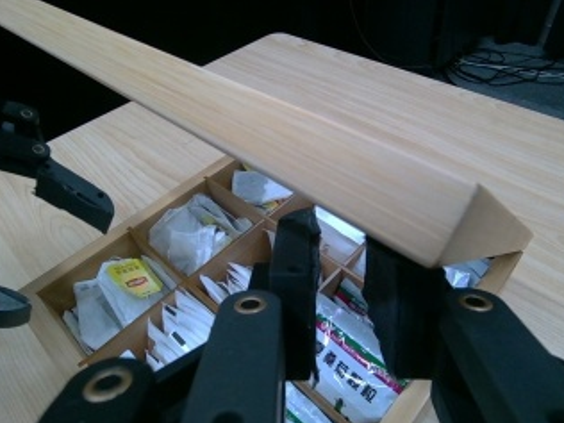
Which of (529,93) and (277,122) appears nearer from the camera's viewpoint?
(277,122)

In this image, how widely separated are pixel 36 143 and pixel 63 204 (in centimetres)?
3.2

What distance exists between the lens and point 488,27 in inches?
78.80

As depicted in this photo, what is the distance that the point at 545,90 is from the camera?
1.619m

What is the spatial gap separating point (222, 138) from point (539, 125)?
0.467 m

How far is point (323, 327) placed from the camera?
0.688 ft

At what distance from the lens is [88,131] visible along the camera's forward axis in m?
0.521

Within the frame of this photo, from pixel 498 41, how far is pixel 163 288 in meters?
2.300

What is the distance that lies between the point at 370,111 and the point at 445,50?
1.612m

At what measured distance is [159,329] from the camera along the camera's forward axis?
231mm

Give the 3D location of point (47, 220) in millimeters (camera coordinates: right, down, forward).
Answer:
(-239, 9, 410)

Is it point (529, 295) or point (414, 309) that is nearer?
point (414, 309)

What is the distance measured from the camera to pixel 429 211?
63mm

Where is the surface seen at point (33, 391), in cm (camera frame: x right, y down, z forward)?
(-17.6, 12.8, 28.3)

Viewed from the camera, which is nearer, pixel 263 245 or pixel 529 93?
pixel 263 245

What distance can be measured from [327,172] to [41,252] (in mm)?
390

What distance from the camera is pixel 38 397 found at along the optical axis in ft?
0.921

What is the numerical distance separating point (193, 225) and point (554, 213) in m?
0.317

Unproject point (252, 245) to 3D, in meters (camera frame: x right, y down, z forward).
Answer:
(-0.020, 0.023, 0.269)

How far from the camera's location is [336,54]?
0.602 m

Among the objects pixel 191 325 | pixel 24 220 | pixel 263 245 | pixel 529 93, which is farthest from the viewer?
pixel 529 93

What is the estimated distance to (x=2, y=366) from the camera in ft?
0.987

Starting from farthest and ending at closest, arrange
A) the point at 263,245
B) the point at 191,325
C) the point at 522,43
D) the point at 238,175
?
the point at 522,43
the point at 238,175
the point at 263,245
the point at 191,325
